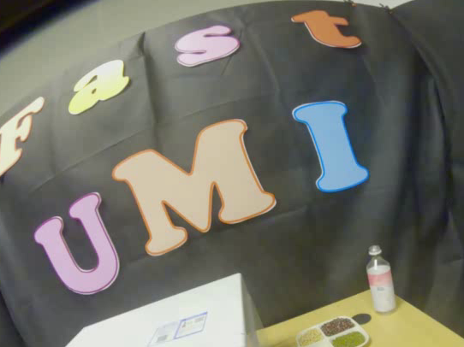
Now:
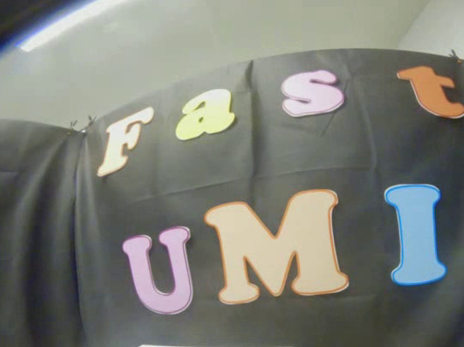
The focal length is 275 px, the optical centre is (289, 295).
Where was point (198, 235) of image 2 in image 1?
[109, 195]
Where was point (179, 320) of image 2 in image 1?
[113, 292]
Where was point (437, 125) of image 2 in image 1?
[335, 54]
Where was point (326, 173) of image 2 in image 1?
[230, 106]
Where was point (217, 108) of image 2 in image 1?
[110, 76]
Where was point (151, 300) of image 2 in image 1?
[78, 282]
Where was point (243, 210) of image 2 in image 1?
[151, 156]
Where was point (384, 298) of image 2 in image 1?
[315, 208]
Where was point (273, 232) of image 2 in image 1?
[187, 169]
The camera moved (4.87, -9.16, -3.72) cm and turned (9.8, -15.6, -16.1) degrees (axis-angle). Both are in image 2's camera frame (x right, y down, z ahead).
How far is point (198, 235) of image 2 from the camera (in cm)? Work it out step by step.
Same point in image 1: (109, 195)
Lens distortion: too large to triangulate
Estimated depth ~ 75.6 cm
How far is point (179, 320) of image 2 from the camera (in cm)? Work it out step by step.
Same point in image 1: (113, 292)
Lens distortion: too large to triangulate
Estimated depth ~ 81.9 cm
